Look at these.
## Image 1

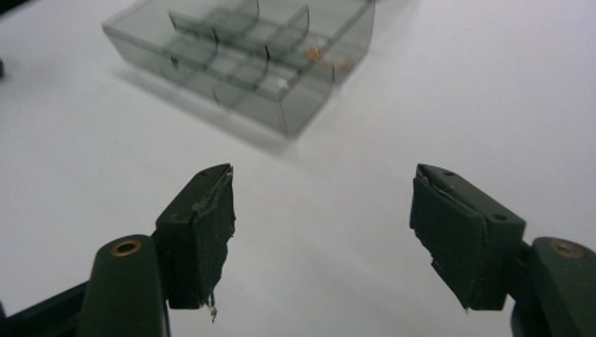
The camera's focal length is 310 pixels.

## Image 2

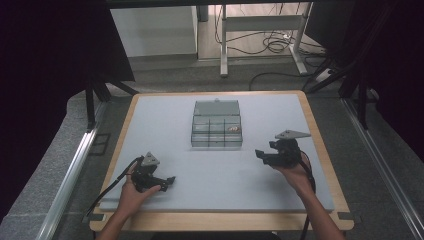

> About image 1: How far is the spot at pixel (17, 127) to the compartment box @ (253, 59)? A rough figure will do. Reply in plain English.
That's roughly 209 millimetres.
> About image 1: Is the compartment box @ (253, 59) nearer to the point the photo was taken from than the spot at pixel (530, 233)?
No
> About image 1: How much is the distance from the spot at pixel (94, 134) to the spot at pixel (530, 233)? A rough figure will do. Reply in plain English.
302 millimetres or so.
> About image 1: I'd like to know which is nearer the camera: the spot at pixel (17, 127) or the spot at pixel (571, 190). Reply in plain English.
The spot at pixel (571, 190), by the look of it.
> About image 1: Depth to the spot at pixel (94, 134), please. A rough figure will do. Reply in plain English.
Somewhere near 242 millimetres.
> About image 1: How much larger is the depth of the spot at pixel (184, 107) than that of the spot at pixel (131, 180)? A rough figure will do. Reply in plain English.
35 millimetres behind.
